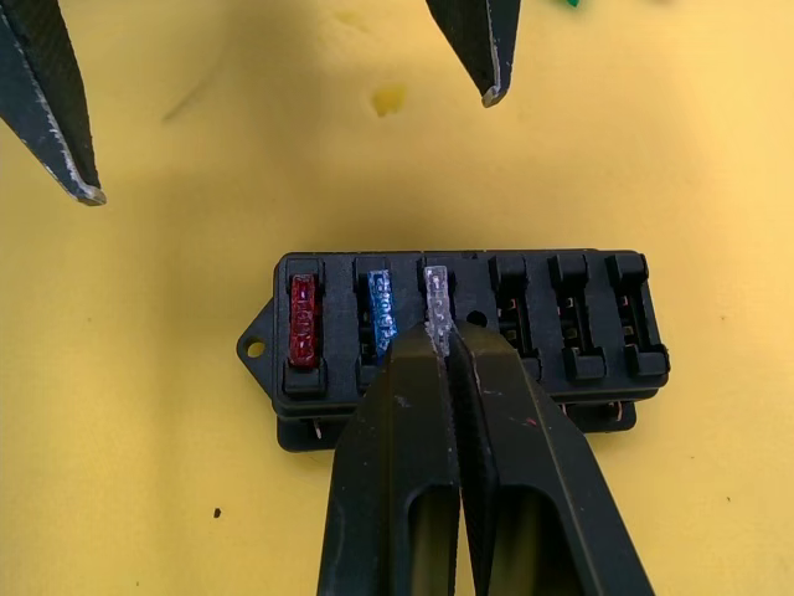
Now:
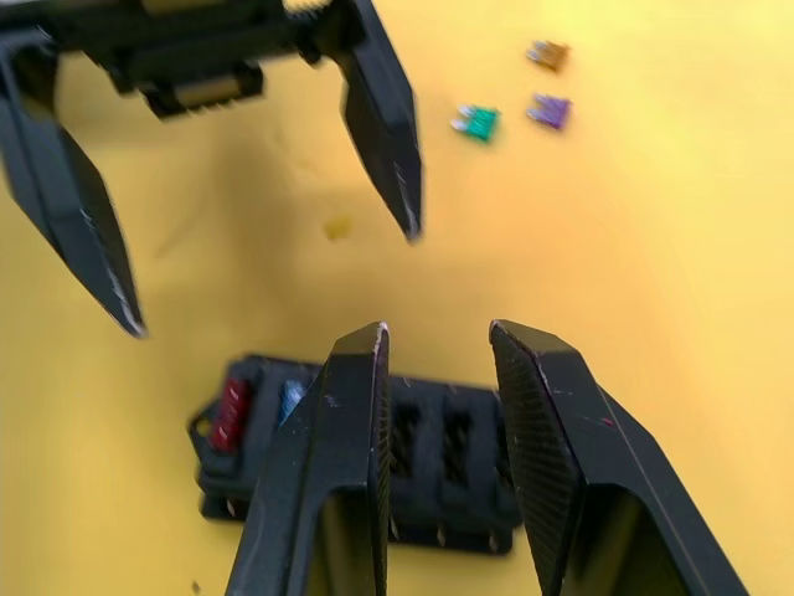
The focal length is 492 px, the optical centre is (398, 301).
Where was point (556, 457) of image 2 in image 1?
on the gripper
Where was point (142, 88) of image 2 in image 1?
out of view
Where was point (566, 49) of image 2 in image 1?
out of view
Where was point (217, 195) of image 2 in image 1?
[238, 49]
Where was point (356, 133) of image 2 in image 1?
out of view
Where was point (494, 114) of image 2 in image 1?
out of view
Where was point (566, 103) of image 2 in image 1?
out of view
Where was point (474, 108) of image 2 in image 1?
out of view
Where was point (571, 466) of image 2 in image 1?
on the gripper
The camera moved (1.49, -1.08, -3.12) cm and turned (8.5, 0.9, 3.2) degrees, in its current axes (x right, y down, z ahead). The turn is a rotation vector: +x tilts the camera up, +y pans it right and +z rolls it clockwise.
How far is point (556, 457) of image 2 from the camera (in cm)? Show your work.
In image 1: it moves with the camera, so can't triangulate
Depth by eye ≈ 6.6 cm
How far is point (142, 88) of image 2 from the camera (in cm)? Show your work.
In image 1: out of view, so can't triangulate
Depth by eye ≈ 13.8 cm
